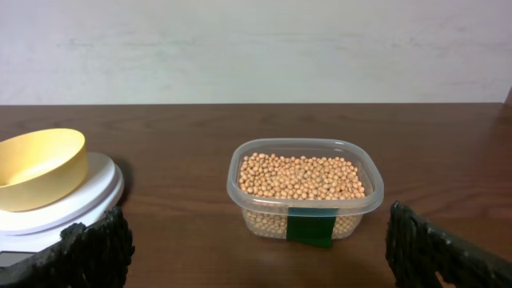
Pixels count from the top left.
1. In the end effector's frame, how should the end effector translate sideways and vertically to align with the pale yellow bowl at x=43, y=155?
275 mm to the left, then 83 mm down
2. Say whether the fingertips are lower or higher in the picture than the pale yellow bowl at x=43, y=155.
Lower
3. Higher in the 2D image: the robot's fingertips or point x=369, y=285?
The robot's fingertips
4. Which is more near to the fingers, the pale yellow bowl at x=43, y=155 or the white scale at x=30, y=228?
The white scale
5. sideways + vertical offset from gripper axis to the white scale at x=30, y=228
230 mm to the left, then 119 mm down
